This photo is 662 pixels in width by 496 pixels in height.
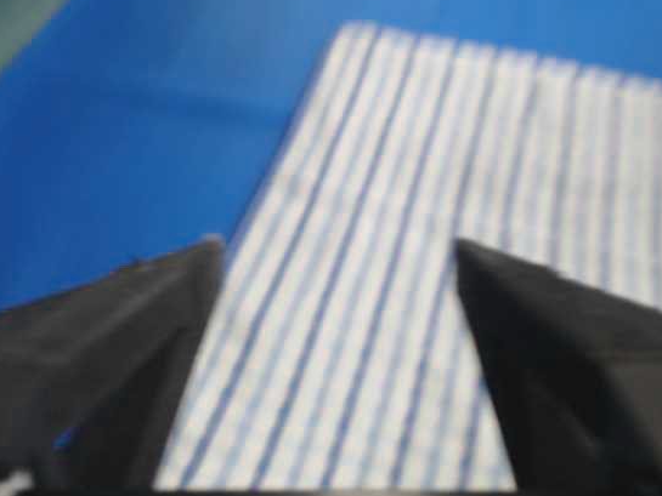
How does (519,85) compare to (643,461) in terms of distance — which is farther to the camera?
(519,85)

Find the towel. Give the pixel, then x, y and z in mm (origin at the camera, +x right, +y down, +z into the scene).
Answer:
[440,246], at (58, -1, 407)

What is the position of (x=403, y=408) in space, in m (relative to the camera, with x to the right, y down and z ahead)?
(0.033, 0.073, 0.353)

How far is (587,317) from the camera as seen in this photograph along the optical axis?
0.358 ft

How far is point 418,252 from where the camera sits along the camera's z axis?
406 millimetres

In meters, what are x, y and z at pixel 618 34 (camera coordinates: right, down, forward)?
(0.199, -0.148, 0.528)

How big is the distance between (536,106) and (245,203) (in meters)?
0.193

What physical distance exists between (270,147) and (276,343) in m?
0.135

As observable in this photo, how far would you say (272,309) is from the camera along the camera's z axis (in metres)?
0.390

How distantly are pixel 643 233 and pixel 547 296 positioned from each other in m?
0.328

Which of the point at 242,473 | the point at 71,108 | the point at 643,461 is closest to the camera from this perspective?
the point at 643,461

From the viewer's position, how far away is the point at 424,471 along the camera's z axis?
335 millimetres

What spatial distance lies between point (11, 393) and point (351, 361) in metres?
0.285

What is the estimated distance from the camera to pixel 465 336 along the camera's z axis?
0.374 m

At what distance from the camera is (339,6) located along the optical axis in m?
0.547

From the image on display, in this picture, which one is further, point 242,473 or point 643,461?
point 242,473

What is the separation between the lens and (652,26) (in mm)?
536

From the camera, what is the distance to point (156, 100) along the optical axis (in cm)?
48.6
